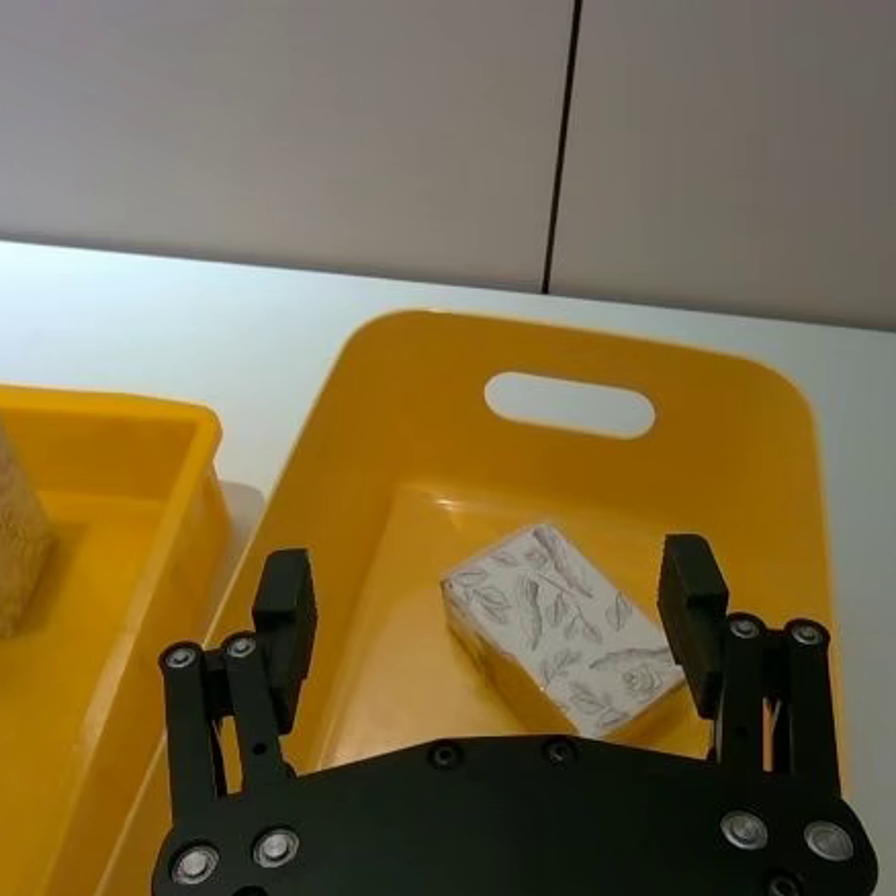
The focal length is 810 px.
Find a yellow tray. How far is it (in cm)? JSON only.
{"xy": [408, 475], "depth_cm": 43.8}
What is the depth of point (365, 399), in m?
0.37
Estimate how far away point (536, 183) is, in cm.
48.5
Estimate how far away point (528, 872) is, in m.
0.10
